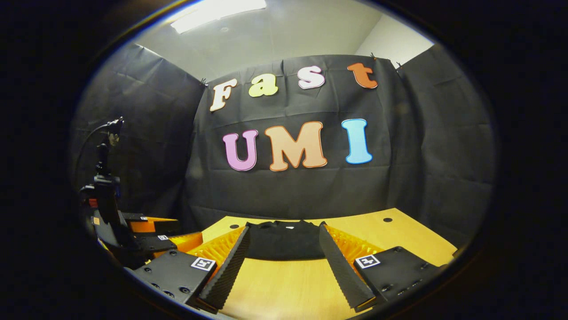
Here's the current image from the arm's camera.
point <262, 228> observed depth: 65.1 centimeters
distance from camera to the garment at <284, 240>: 52.6 centimeters
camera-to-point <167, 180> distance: 88.9 centimeters
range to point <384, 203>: 72.1 centimeters
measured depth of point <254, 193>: 94.3 centimeters
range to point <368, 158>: 75.1 centimeters
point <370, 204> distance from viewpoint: 74.5 centimeters
